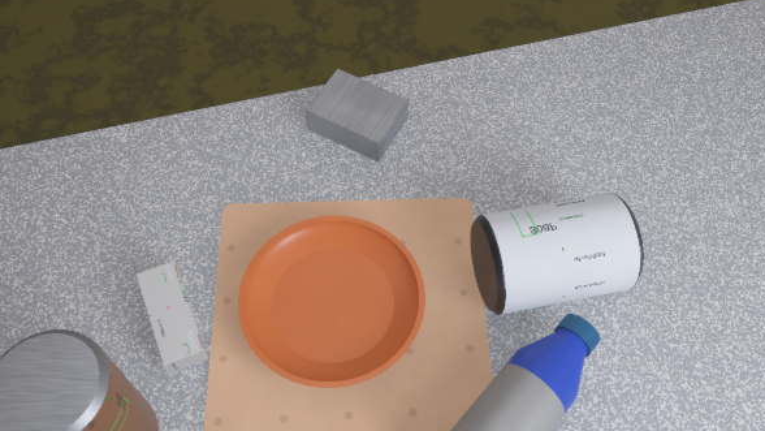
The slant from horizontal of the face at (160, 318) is 0 degrees.
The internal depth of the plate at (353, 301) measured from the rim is 1.3 centimetres.
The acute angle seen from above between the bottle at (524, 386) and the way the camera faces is 40 degrees.
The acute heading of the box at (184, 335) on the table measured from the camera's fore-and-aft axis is 25 degrees.
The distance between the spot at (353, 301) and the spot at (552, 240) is 15.6 centimetres.
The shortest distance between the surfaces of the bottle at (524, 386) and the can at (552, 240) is 1.0 centimetres.
